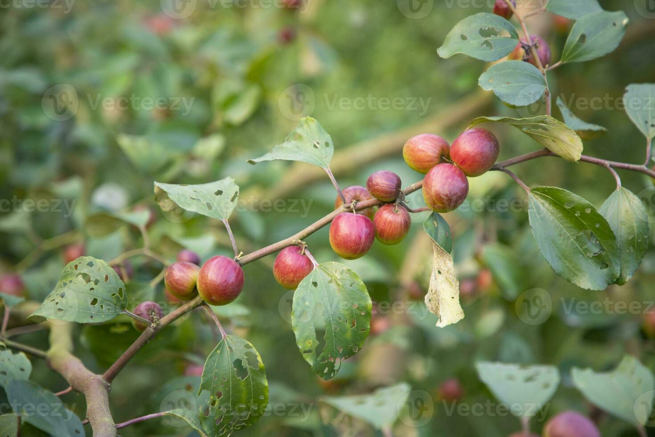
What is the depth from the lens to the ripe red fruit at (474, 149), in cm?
88.3
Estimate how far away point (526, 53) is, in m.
0.930
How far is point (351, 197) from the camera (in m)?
0.914
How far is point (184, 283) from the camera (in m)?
0.902
